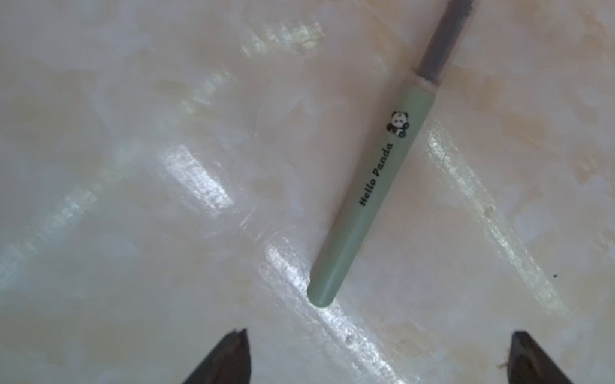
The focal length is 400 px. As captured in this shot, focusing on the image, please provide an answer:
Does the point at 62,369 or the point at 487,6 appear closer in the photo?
the point at 487,6

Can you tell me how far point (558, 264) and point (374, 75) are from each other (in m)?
0.099

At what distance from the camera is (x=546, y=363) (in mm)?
78

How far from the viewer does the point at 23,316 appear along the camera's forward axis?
0.562 ft

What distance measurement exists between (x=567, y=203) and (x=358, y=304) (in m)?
0.086

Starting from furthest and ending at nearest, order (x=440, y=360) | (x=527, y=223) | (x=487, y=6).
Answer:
(x=440, y=360), (x=527, y=223), (x=487, y=6)

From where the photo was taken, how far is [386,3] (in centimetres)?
12.2

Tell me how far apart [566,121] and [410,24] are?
0.066 meters

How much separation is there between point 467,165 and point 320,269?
6.5 centimetres

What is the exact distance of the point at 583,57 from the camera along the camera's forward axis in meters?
0.121

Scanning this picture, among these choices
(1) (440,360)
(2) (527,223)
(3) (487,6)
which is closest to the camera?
(3) (487,6)

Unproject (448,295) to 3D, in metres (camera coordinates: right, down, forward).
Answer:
(0.055, 0.036, 0.155)

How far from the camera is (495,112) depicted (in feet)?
0.428

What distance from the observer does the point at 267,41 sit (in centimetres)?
13.0

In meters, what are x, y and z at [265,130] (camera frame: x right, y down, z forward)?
(-0.014, -0.020, 0.141)

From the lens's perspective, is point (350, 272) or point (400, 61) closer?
point (400, 61)

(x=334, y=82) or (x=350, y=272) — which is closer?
(x=334, y=82)

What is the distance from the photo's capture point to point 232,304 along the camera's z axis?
0.536ft

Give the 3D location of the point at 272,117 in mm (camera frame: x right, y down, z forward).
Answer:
(-11, -24, 139)

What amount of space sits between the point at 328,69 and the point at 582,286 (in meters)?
0.126

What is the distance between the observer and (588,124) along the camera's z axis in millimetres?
128

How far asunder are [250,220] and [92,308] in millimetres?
65

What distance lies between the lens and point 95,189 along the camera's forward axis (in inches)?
6.02
